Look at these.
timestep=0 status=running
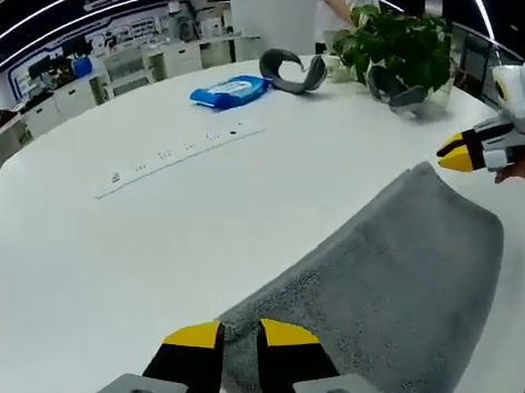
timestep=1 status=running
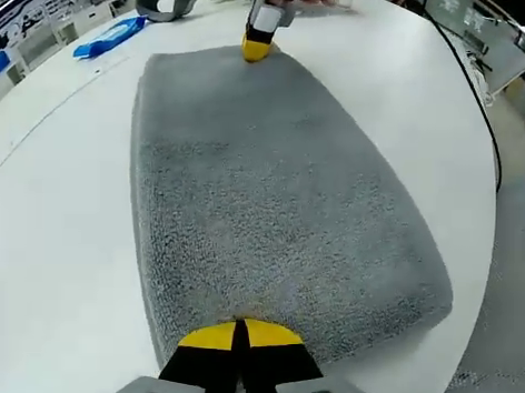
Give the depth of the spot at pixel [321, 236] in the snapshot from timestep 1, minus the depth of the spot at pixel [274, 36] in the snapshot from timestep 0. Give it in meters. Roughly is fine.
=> -2.29 meters
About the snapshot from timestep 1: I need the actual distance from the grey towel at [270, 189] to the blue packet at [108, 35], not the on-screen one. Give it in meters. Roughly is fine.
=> 0.55 meters
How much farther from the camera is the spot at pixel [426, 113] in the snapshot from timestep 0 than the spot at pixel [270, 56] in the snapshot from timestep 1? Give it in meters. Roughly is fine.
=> 0.27 meters
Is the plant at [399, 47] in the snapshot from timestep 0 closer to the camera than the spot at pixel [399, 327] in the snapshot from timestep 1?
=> no
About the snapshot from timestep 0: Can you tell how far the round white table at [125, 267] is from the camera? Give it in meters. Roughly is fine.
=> 0.20 meters
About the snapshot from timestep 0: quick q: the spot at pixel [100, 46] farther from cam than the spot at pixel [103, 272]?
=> yes
